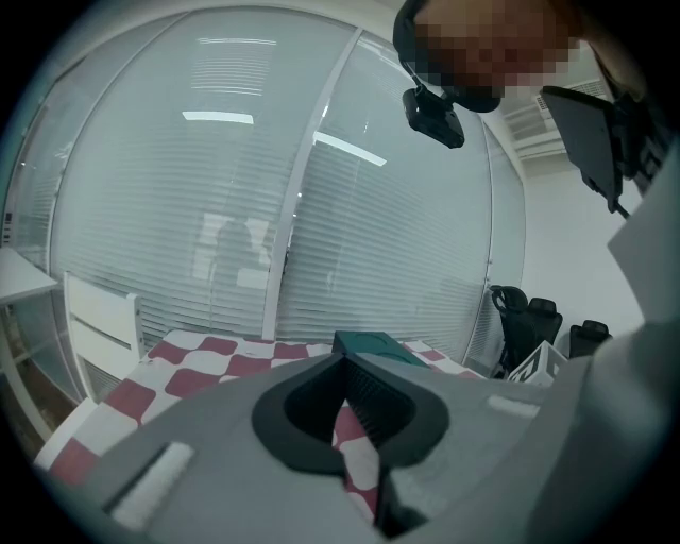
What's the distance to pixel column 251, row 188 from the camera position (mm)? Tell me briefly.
It's roughly 336 mm from the lens.
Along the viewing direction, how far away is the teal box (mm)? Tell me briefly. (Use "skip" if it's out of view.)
Roughly 349 mm.
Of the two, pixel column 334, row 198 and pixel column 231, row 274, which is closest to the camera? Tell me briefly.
Pretty sure it's pixel column 231, row 274.
